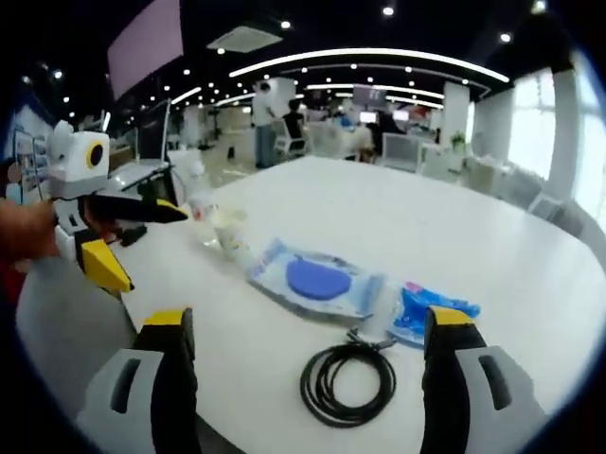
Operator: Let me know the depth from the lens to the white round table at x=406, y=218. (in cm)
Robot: Approx. 51.5 cm.
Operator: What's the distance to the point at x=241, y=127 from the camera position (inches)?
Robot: Approx. 182.6 in.
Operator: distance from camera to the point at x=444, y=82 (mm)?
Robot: Approx. 3378 mm.
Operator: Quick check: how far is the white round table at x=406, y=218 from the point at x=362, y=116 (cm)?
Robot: Approx. 306.4 cm.
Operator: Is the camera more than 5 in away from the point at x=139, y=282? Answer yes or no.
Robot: Yes.
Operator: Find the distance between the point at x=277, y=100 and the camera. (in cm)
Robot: Approx. 307.4 cm.
